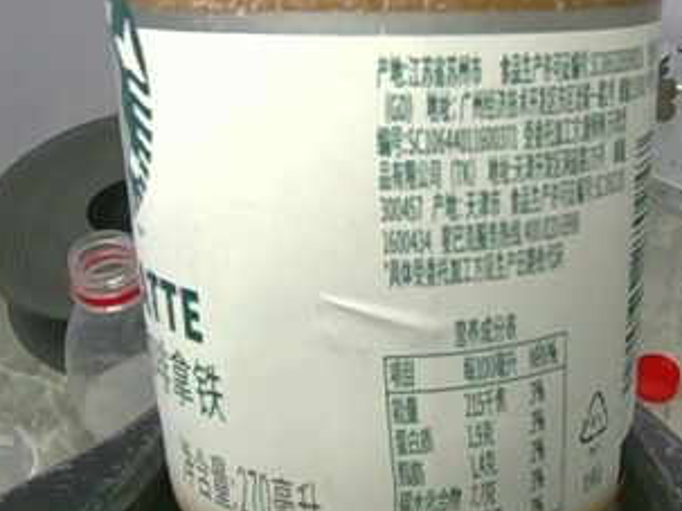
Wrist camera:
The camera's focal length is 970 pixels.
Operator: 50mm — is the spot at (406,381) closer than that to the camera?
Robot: No.
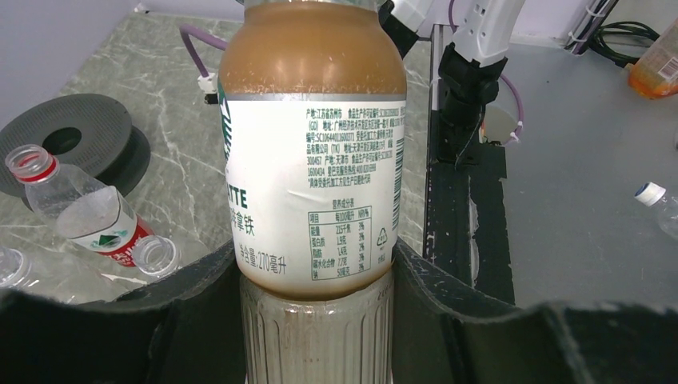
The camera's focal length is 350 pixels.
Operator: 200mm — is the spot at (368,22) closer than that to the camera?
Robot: Yes.
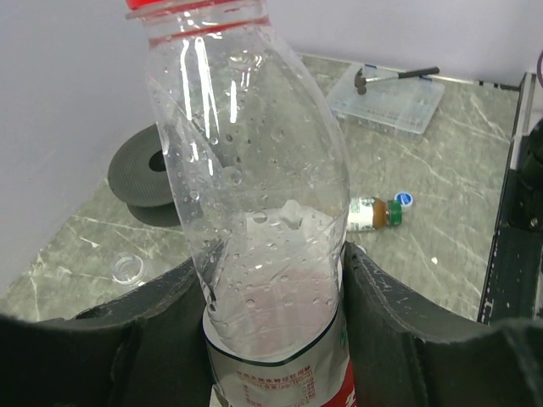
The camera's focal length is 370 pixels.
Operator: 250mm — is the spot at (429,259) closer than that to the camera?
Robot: No.
